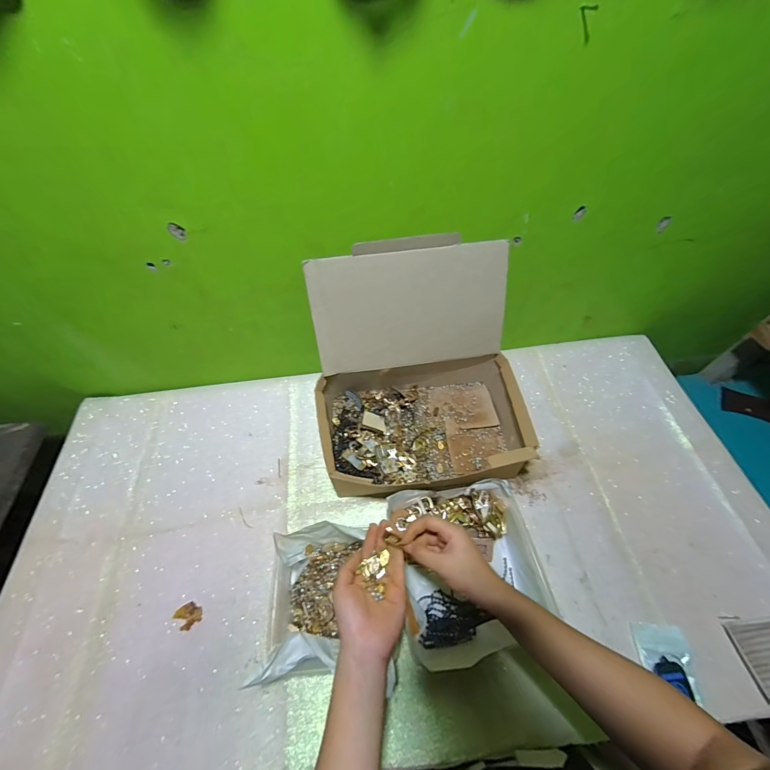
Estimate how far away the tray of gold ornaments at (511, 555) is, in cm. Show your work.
Endpoints: (440, 491), (471, 667)
Real size ≈ 25.9 cm
Apparent size = √((471 - 440)² + (667 - 491)²) = 179 px
Focal length ≈ 340 px
Distance = focal length × real size / apparent size = 340 × 25.9 / 179 = 49.2 cm
